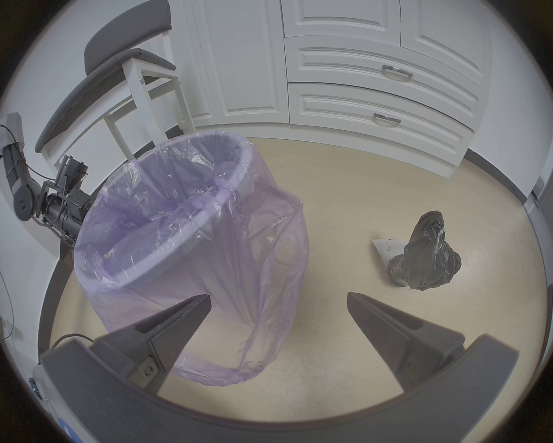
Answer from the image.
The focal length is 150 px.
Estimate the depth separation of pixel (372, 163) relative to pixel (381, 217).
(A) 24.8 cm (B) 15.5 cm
(B) 15.5 cm
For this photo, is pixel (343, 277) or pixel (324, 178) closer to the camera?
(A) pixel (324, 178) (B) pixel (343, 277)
(B) pixel (343, 277)
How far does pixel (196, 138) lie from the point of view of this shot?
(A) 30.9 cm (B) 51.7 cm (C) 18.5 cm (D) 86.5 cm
(C) 18.5 cm
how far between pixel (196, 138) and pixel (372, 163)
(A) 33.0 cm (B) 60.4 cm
(B) 60.4 cm
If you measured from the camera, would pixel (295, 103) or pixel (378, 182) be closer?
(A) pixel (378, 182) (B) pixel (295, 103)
(A) pixel (378, 182)
